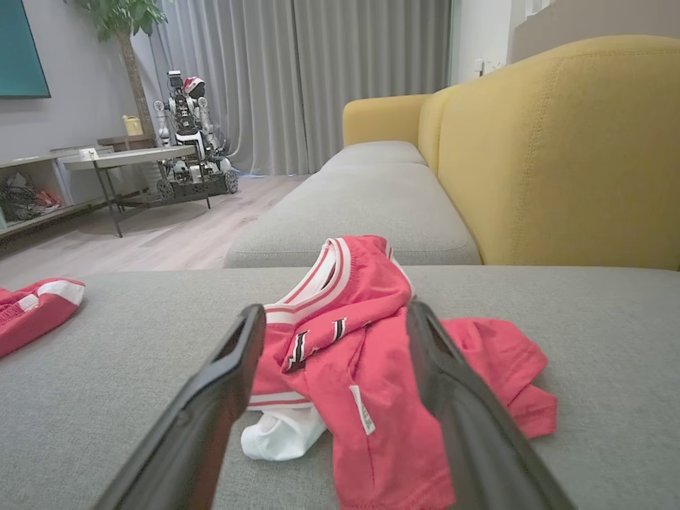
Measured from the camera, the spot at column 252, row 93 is 377 cm away.
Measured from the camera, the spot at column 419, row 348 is 9 cm away.
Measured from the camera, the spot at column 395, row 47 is 345 cm away.
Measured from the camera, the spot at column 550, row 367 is 29 cm away.
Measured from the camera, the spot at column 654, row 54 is 51 cm away.
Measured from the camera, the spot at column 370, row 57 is 351 cm away.
